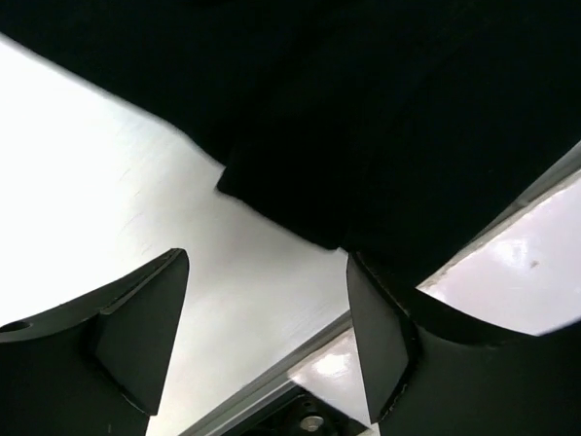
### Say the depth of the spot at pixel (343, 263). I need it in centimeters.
25.2 centimeters, roughly.

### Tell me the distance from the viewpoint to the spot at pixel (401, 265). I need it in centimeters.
It's about 24.5 centimeters away.

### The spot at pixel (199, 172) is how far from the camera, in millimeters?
I'd say 203 millimeters.

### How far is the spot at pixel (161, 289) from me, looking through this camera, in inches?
It's roughly 4.7 inches from the lens.

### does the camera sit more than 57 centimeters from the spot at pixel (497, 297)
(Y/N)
N

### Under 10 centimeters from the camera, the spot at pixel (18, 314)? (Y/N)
N

